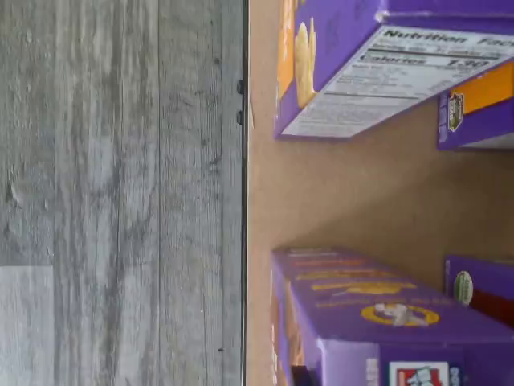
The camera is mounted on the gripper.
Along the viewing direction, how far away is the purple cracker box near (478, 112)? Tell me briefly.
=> Close to 10.5 inches.
